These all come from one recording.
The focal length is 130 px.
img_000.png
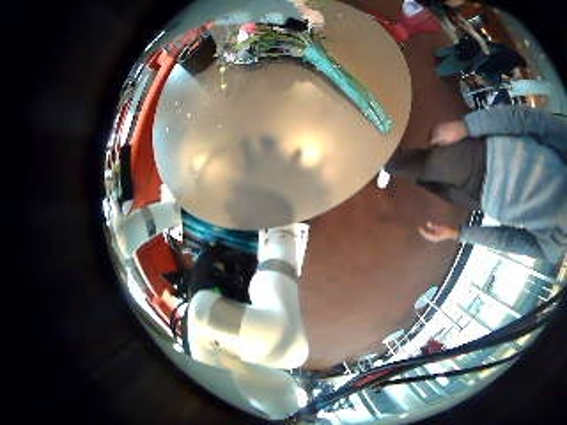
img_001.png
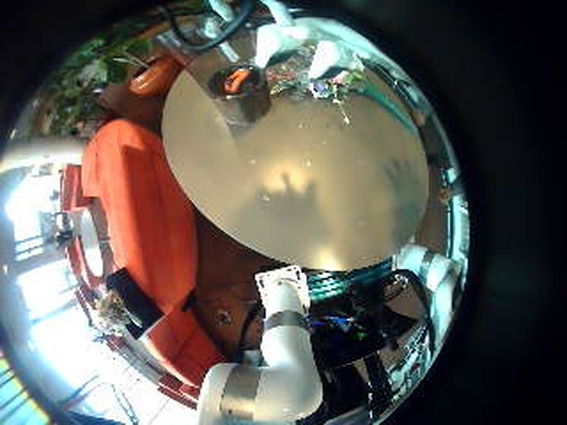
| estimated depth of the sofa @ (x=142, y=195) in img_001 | 0.62 m |
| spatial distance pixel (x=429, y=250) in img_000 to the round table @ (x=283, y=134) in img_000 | 2.20 m |
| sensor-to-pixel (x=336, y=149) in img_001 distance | 0.19 m |
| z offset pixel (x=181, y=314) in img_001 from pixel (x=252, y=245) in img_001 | 0.80 m |
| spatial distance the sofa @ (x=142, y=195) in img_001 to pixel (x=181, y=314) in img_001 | 1.07 m |
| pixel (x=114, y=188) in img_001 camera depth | 0.57 m |
